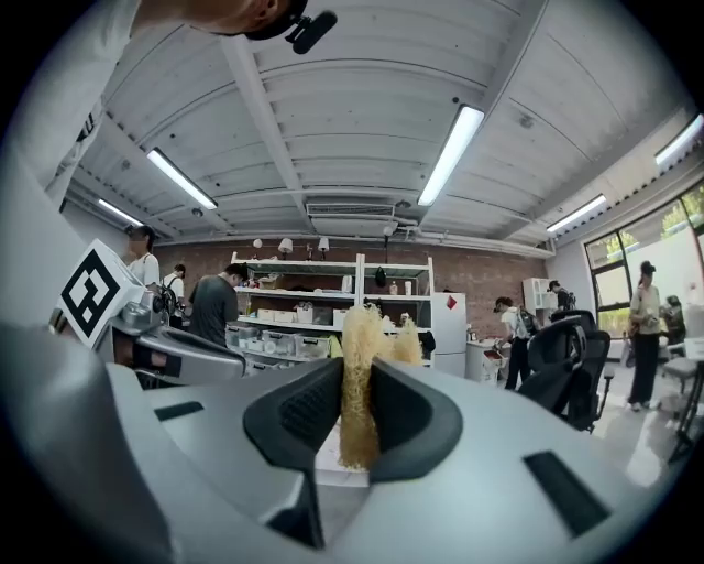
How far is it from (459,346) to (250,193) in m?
3.693

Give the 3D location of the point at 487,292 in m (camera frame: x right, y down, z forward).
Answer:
(2.454, 0.299, 2.652)

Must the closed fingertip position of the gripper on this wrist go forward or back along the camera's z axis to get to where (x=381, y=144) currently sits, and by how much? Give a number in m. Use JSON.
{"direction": "forward", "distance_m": 1.330}

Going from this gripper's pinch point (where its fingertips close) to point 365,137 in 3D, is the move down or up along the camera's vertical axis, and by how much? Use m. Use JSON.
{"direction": "up", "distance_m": 1.439}

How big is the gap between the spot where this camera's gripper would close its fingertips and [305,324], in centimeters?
211.0

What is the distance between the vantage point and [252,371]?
177.6 cm

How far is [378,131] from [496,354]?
10.497 ft

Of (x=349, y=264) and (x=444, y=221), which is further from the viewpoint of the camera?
(x=444, y=221)

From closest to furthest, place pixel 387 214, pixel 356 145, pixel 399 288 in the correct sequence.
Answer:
1. pixel 356 145
2. pixel 387 214
3. pixel 399 288

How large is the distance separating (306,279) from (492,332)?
11.455 feet

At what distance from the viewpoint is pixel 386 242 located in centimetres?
246.5

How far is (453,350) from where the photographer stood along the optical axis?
1.919 m

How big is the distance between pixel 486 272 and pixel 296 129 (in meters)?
3.711

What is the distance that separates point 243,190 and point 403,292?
9.838 ft

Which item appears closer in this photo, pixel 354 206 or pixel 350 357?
pixel 350 357

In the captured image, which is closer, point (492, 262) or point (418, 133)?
point (418, 133)

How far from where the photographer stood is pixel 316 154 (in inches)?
62.14

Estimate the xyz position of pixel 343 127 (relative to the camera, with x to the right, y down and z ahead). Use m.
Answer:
(-0.136, -1.425, 1.257)

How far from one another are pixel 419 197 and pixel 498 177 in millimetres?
1168

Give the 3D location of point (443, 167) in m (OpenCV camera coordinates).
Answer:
(0.776, -0.983, 1.240)

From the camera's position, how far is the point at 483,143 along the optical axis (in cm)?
116.9

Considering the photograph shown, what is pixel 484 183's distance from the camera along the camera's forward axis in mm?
1687

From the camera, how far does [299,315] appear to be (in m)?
2.173

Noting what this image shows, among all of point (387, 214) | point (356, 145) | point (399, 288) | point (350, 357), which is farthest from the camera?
point (399, 288)

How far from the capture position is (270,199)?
7.743 feet

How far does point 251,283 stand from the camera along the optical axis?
87.24 inches

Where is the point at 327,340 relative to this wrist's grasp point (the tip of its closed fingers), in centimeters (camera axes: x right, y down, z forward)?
(-35.2, 69.8, 173.7)
